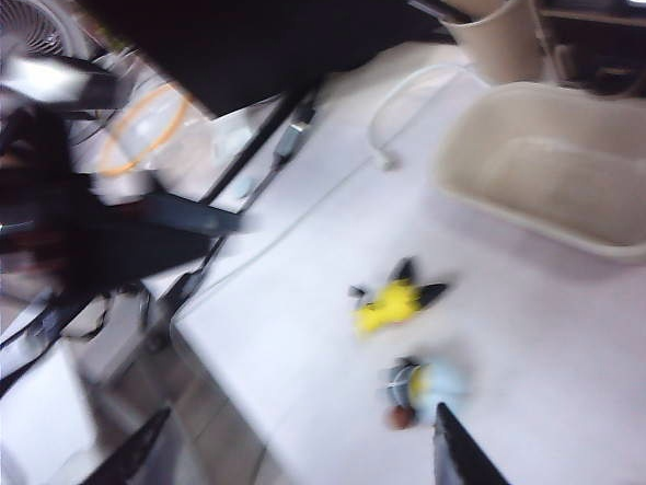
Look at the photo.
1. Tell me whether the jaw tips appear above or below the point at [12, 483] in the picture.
Above.
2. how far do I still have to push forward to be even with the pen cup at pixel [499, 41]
About 0.363 meters.
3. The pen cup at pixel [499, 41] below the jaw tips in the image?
No.
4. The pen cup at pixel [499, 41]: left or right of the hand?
Right.
